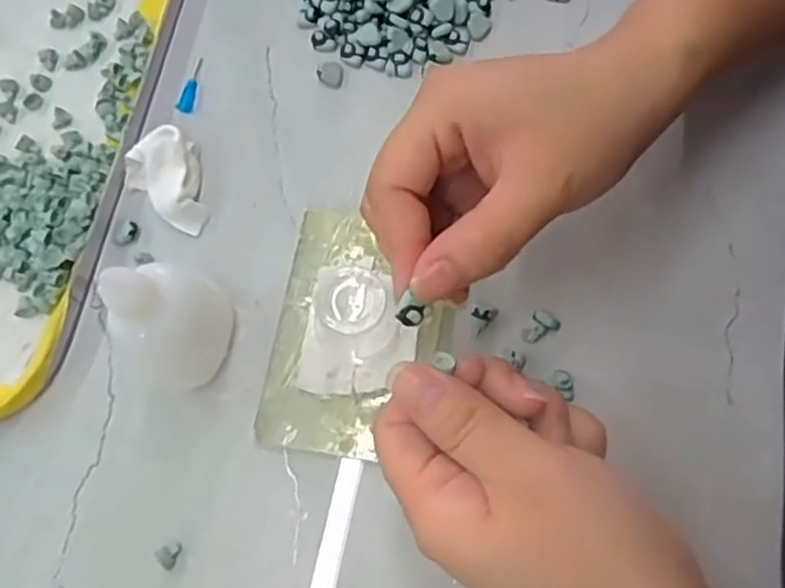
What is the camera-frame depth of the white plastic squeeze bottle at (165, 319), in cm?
27.4
